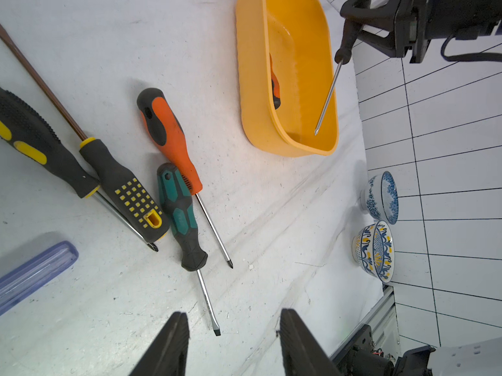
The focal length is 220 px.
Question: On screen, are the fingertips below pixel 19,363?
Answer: no

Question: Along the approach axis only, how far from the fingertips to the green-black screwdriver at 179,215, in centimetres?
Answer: 10.9 centimetres

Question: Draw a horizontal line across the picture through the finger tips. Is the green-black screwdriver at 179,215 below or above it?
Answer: above

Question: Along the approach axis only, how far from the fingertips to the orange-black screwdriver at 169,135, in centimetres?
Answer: 14.0 centimetres

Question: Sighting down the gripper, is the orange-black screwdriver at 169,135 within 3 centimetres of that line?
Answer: no

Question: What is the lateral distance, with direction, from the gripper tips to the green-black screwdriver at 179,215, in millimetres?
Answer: 42 millimetres left

